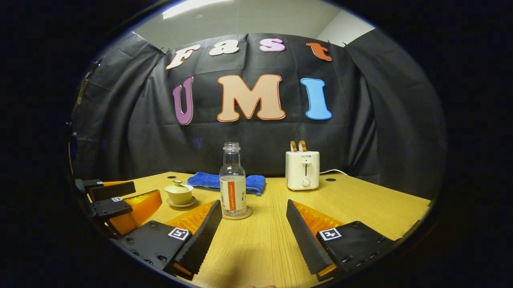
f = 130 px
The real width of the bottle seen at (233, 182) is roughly 6.1 centimetres.
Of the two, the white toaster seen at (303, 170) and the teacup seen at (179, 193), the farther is the white toaster.
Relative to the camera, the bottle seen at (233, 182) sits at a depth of 27.9 centimetres.
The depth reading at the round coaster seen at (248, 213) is 30.3 centimetres.
